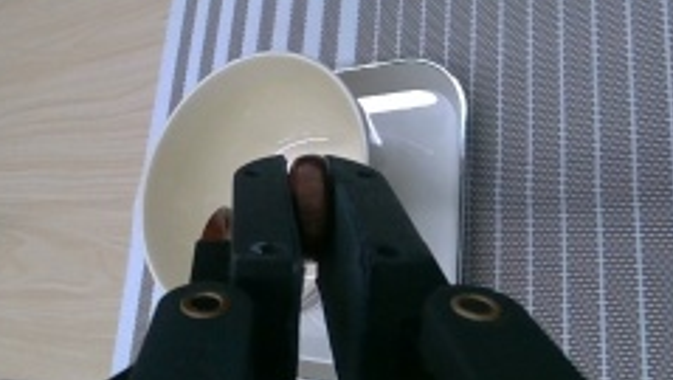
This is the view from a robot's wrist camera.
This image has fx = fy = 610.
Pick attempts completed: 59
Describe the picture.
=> A black gripper holds a small brown object above a cream bowl, which sits beside a shiny metal tray on a striped mat over a light wooden surface.
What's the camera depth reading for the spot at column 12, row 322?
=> Approximately 42.2 cm.
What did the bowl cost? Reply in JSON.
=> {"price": null, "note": "can't tell from the photo"}
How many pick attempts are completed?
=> 59 pick attempts
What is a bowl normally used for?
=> Holding food
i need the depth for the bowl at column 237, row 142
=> Approximately 30.8 cm.
